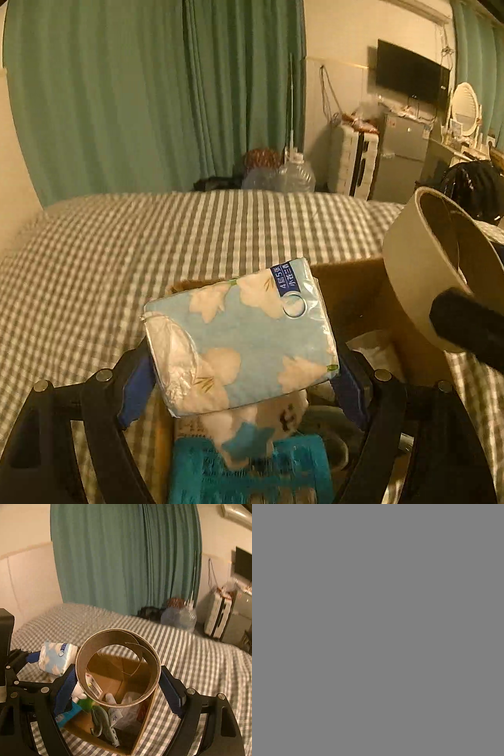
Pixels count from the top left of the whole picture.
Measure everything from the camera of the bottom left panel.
- What distance is the grey-checked bed near <206, 659> from the camera at in meters? A rough figure will do.
= 0.29
- How far are the white tube near <115, 717> and the grey-checked bed near <206, 659> from each other in meters? A rough figure will do.
= 0.29
- Now find how far the spot at <82, 550> is from the spot at <106, 735>. I need it in meters. A rough figure will do.
= 1.10
- Is it the white tube near <115, 717> or the spot at <154, 542> that's farther from the camera?
= spot at <154, 542>
- How far does the spot at <58, 662> lie from the point of view of this shot in meters? A rough figure will do.
= 0.15
- Tell me the distance between the camera and the spot at <160, 551>. I need it in meters. A rough figure will do.
= 1.58
